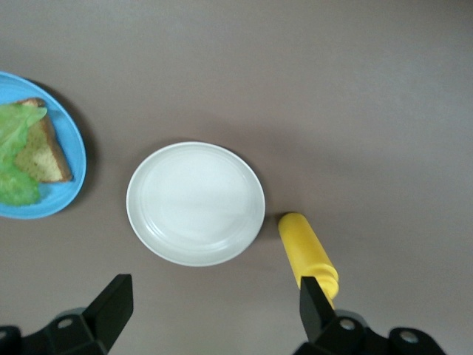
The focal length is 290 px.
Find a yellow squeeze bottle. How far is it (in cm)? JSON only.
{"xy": [310, 255], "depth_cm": 34.9}
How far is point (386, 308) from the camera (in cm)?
52.9
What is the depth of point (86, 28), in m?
0.348
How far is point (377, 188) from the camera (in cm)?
44.2
